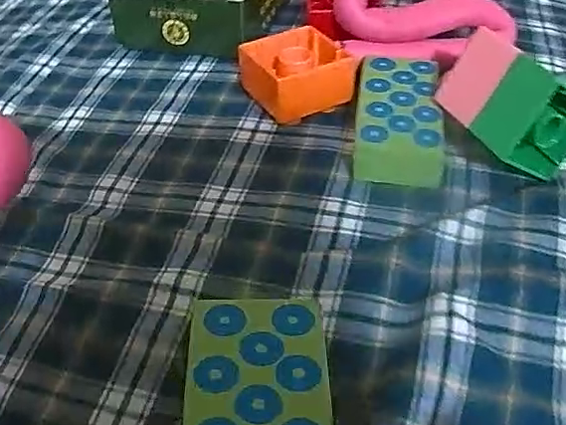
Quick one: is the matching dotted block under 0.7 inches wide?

no

